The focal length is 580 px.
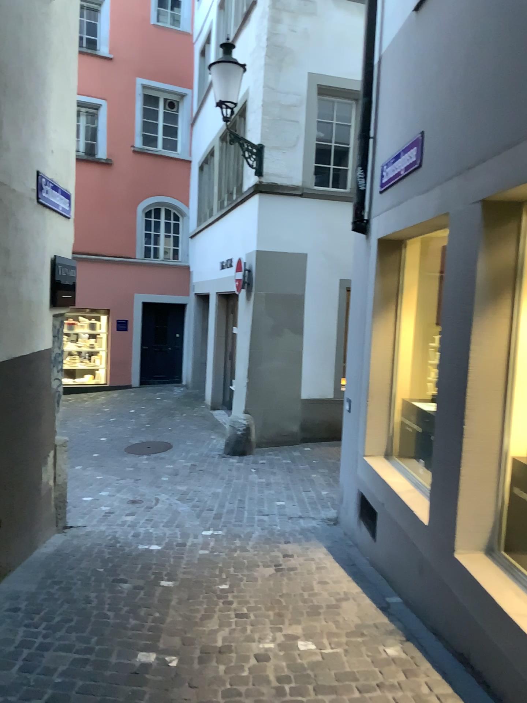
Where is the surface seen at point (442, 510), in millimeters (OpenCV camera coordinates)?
(917, 853, 2982)

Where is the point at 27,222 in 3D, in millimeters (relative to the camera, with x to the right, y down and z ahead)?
(-1575, -813, 3912)

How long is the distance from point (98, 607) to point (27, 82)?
3.23m

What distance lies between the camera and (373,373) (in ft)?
15.5

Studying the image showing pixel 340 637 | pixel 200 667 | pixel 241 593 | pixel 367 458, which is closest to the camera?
pixel 200 667

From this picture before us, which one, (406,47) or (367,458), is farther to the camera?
(367,458)

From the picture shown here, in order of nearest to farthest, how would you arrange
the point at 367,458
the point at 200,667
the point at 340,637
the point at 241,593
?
the point at 200,667, the point at 340,637, the point at 241,593, the point at 367,458

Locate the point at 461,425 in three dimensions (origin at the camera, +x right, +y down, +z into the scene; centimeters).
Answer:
(100, 41, 294)

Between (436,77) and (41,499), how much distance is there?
13.1 feet

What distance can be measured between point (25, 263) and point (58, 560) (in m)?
2.08

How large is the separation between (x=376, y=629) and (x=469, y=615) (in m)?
0.63

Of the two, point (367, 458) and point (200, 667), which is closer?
point (200, 667)

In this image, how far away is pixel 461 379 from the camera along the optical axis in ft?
9.57

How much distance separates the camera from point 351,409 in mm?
4789

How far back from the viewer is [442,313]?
3.12 m

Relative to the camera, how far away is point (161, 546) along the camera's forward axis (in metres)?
4.58

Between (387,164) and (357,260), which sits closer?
(387,164)

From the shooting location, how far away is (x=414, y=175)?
11.8ft

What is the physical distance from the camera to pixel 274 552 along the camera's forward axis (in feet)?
14.8

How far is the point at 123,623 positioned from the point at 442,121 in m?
3.23

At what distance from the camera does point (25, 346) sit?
13.3 ft

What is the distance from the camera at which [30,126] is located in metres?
3.80

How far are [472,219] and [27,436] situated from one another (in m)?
3.20
